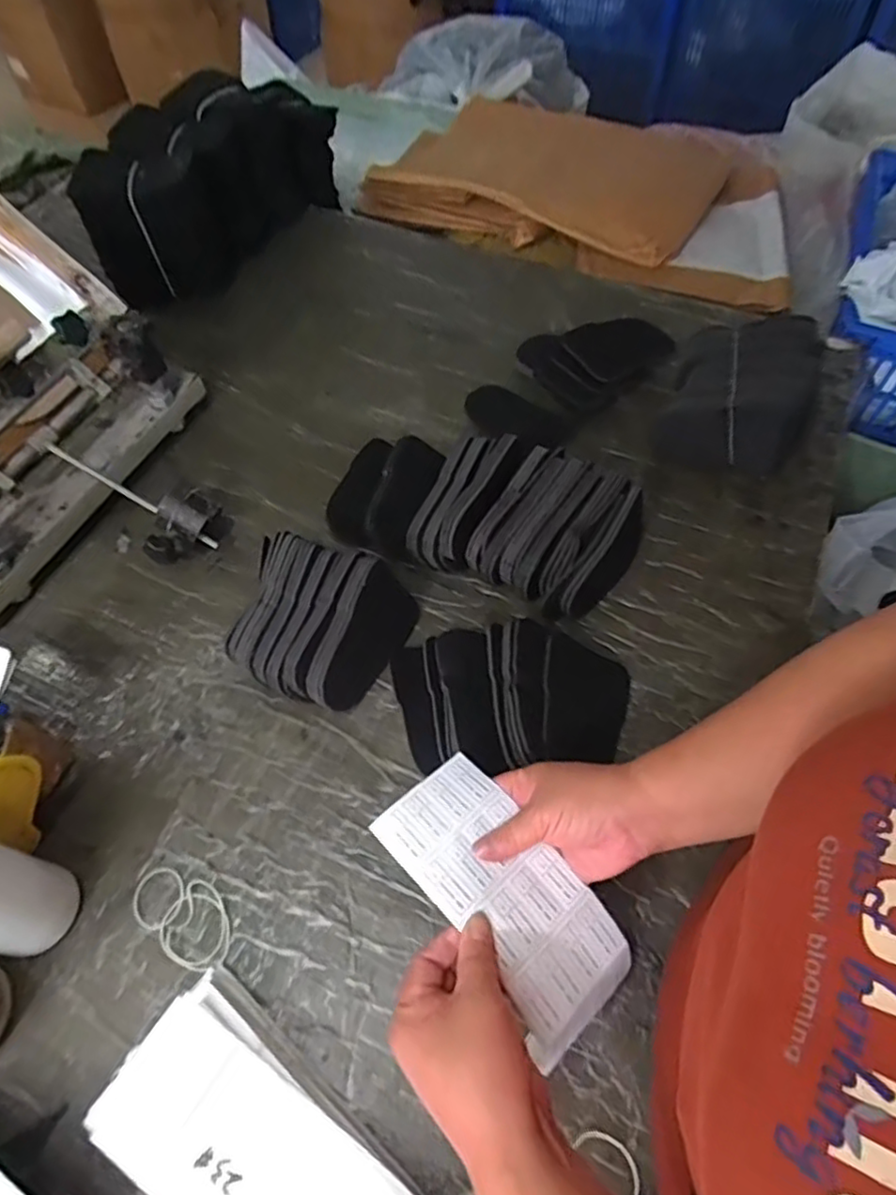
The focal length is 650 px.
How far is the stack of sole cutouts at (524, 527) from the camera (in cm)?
64.3
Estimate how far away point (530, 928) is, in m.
0.411
